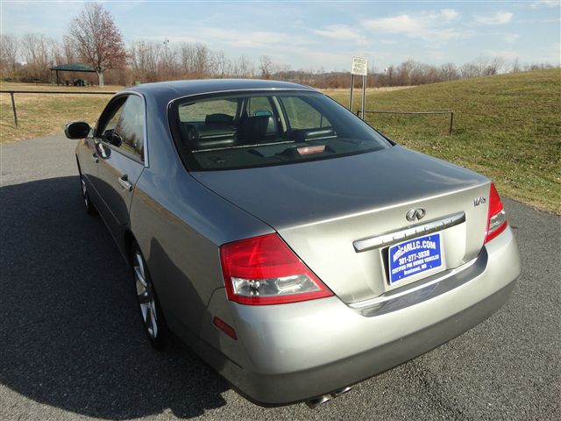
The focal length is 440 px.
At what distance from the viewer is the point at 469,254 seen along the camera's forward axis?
2.14 meters

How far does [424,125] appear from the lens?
20969mm

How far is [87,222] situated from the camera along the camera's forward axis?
512 cm

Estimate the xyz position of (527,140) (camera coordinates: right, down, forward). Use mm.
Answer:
(9274, -2619, 16391)

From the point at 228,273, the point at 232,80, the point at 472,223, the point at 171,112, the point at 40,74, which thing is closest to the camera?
the point at 228,273

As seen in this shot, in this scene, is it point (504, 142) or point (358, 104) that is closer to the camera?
point (504, 142)

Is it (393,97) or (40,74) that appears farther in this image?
(40,74)

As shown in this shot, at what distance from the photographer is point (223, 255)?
1.72 meters

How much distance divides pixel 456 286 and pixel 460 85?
4068 cm

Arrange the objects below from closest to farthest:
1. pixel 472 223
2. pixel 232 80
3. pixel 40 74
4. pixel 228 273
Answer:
pixel 228 273, pixel 472 223, pixel 232 80, pixel 40 74

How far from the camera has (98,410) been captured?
2193mm

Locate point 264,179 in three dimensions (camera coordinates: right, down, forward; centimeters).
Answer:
(-8, -15, 214)

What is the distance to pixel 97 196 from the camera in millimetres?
4141

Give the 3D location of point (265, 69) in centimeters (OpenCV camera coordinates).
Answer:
(-194, -1782, 5525)

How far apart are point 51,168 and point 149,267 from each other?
683cm

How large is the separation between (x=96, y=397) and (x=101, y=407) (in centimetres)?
8

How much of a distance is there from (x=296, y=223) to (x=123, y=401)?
4.59 feet

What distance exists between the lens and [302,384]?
1663mm

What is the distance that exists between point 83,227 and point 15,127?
12244 millimetres

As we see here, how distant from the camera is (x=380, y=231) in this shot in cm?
181

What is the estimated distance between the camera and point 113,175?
3312mm

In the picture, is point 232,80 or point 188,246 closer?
point 188,246

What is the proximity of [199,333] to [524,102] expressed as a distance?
28.4 m
